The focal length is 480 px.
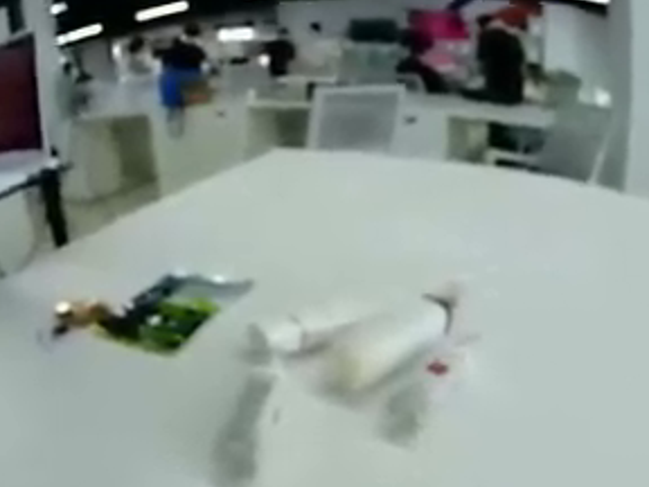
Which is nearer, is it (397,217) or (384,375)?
(384,375)

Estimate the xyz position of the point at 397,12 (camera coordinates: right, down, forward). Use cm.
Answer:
(81.7, -227.9, 432.0)

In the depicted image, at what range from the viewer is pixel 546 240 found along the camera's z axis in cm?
68.6

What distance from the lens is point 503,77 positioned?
4077 mm

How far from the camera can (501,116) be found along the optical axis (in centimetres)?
245.7

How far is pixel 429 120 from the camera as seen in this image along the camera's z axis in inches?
94.16

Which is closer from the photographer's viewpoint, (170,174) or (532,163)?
(532,163)

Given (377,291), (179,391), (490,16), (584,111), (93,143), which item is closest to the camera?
(179,391)

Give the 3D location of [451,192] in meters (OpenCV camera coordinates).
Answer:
(0.248, -0.101, 0.902)

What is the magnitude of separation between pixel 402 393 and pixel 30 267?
0.584 m

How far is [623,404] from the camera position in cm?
34.1

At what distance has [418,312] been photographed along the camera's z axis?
412mm

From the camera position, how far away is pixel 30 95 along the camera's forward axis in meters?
0.661

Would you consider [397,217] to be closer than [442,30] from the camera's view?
Yes

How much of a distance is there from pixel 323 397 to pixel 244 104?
2516 millimetres

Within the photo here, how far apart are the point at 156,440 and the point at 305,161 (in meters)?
0.928

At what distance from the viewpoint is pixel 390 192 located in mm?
892

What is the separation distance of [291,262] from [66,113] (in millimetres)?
3617

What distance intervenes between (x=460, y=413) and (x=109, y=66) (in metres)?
5.133

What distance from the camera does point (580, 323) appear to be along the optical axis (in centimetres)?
46.1

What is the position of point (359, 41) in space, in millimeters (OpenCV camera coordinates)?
(420, -1988, 4440)

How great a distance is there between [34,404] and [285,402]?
216 mm

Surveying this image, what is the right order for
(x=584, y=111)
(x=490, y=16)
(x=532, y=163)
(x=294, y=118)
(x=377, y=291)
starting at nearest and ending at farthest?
(x=377, y=291)
(x=584, y=111)
(x=532, y=163)
(x=294, y=118)
(x=490, y=16)
